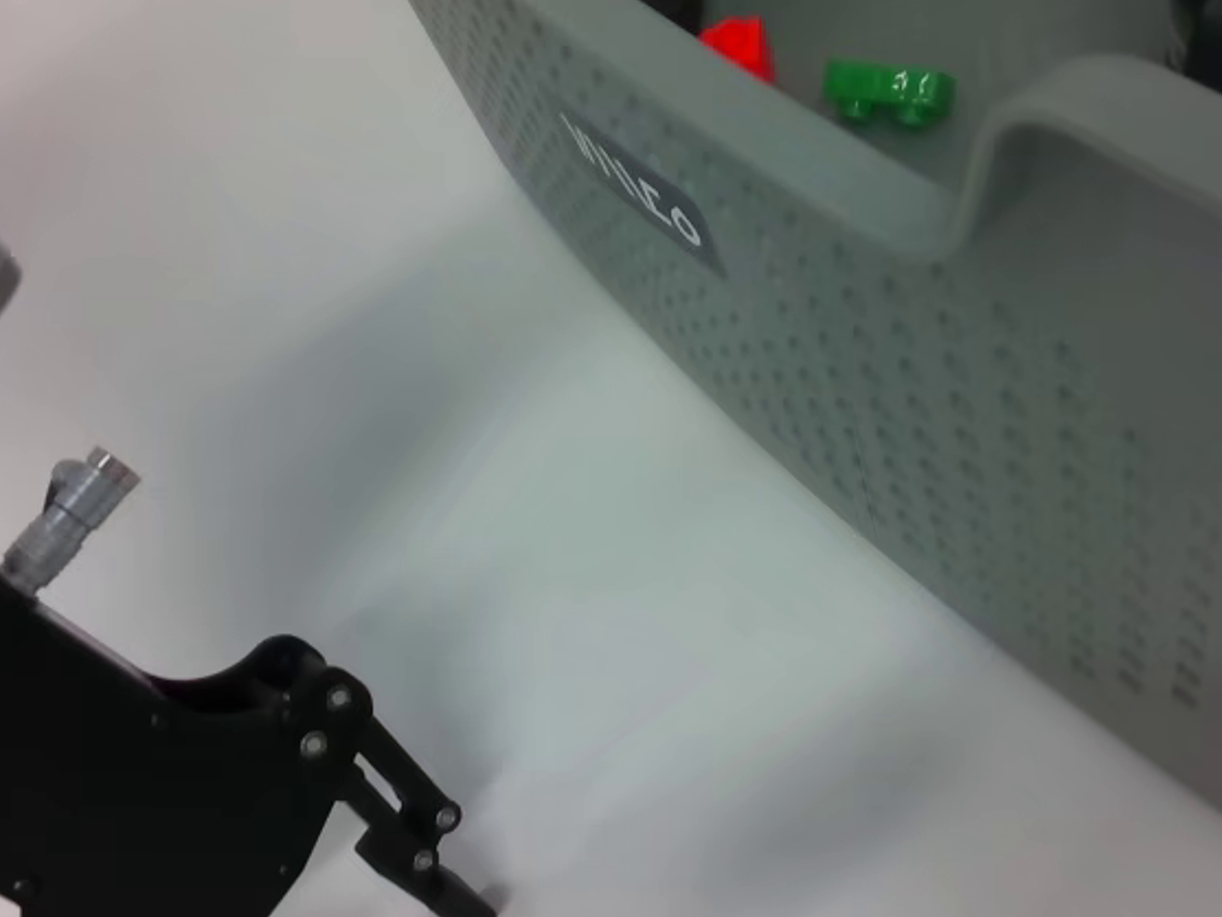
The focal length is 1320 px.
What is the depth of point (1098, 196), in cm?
12.7
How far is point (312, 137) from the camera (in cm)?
44.6
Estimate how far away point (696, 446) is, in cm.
33.8
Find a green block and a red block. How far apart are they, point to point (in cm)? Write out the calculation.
Green block: pixel (915, 95), depth: about 34.9 cm
Red block: pixel (740, 36), depth: about 37.0 cm
Offset across the image: about 4.9 cm
Depth offset = 37.0 - 34.9 = 2.1 cm
Distance = sqrt(offset across the image^2 + depth offset^2) = sqrt(4.9^2 + 2.1^2) = 5.3 cm
